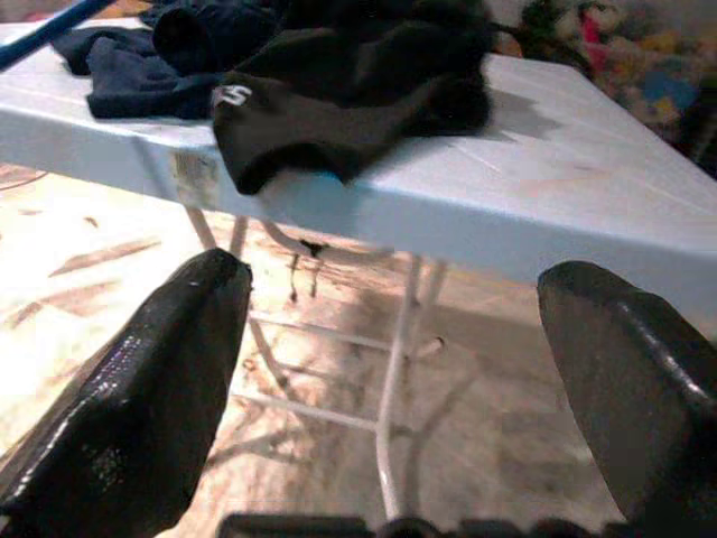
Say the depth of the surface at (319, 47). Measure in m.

Roughly 0.300 metres.

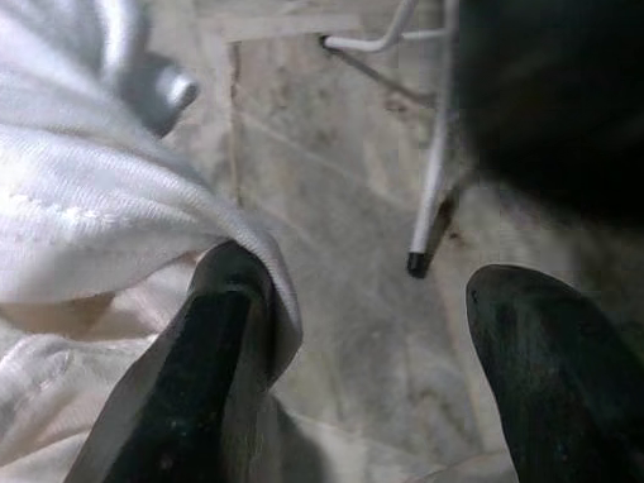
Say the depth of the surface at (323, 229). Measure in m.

Roughly 0.836 metres.

